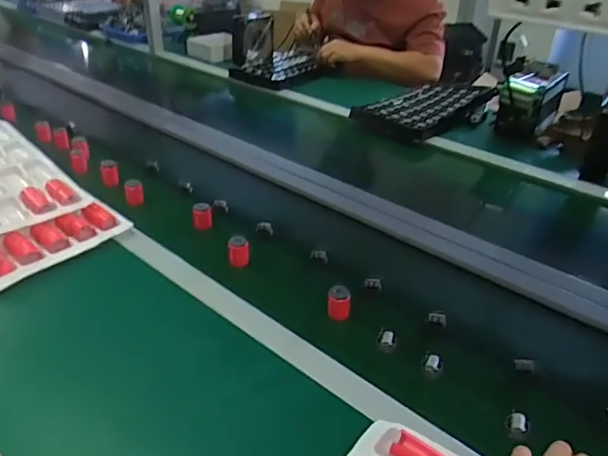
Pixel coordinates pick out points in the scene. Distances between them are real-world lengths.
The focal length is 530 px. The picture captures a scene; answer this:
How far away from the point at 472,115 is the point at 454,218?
11.29 inches

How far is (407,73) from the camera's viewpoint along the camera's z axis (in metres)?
1.67

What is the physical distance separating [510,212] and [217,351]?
1148 millimetres

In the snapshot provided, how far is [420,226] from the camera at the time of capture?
1.19 meters

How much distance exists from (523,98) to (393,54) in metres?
0.60

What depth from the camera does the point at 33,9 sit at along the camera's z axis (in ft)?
7.71

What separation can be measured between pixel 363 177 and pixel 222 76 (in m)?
0.65

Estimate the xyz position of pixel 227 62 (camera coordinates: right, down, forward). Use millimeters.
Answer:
(-252, -548, 1746)

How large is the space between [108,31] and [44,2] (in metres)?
0.51

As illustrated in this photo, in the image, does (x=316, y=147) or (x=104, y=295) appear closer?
(x=104, y=295)

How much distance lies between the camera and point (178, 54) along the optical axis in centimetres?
184.2

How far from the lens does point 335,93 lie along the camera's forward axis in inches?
67.18

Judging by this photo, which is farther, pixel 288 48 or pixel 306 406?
pixel 288 48

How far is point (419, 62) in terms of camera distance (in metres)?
1.66

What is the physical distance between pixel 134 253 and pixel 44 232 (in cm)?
15.2

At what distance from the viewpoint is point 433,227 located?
1.16 meters

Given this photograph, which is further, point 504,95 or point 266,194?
point 266,194

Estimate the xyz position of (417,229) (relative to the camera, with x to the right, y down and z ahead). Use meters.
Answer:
(0.257, 0.003, 1.196)

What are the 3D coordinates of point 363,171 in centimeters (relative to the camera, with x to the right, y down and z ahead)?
(22.4, -21.5, 200.7)

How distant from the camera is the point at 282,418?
66.9cm

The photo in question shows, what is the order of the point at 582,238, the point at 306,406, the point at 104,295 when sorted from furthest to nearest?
the point at 582,238 → the point at 104,295 → the point at 306,406

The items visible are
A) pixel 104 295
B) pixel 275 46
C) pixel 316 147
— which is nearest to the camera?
pixel 104 295

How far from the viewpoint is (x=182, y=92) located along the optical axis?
6.733ft
